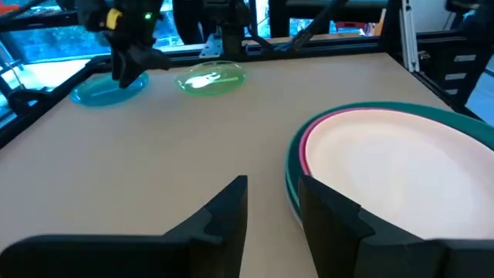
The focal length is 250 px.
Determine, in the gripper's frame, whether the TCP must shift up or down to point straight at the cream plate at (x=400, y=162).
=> down
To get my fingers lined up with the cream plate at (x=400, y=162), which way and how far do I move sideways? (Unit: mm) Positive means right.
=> +154
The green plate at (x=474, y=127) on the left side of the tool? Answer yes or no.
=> No.
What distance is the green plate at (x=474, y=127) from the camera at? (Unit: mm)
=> 288
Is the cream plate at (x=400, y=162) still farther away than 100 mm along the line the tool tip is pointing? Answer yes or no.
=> Yes.
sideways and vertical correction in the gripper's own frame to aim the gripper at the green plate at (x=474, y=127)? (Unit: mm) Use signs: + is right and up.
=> [+251, -28]
